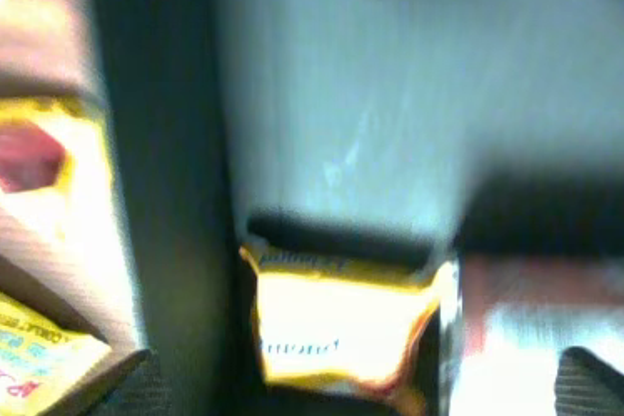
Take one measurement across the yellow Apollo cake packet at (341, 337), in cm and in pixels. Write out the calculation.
Real span ≈ 5.0 cm
Endpoints: (336, 393), (349, 259)
Apparent span = √((349 - 336)² + (393 - 259)²) = 135 px
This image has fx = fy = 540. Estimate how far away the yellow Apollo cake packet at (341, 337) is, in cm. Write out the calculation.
Distance from the camera = focal length · real span / apparent span = 540 · 5.0 / 135 = 20.0 cm
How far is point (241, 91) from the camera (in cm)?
19.2
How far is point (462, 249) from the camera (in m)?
0.205
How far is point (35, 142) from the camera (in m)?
0.190
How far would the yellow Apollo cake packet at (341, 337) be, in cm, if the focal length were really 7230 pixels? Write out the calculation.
Distance from the camera = focal length · real span / apparent span = 7230 · 5.0 / 135 = 267.8 cm
